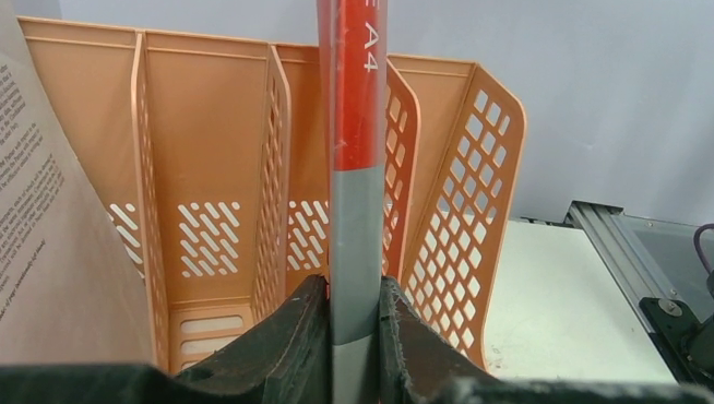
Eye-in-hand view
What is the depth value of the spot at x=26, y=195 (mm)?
about 269 millimeters
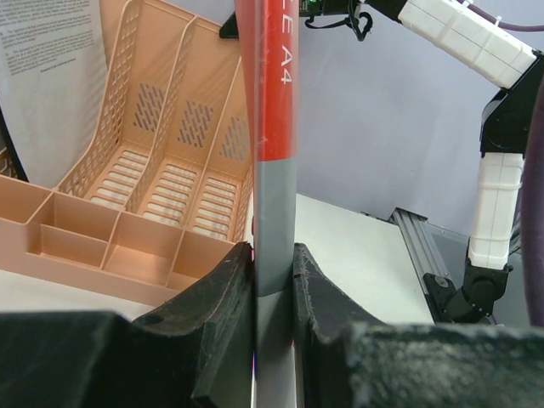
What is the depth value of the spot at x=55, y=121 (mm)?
about 519 millimeters
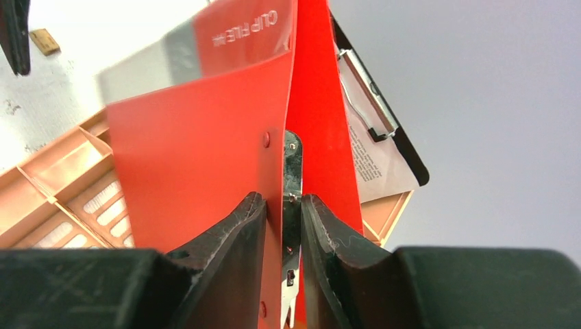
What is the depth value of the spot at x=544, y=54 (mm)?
about 278 millimeters
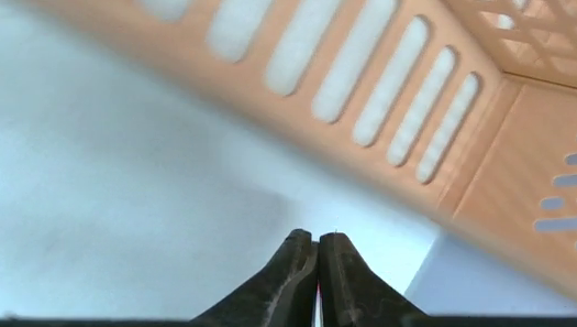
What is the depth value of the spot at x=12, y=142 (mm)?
about 132 millimeters
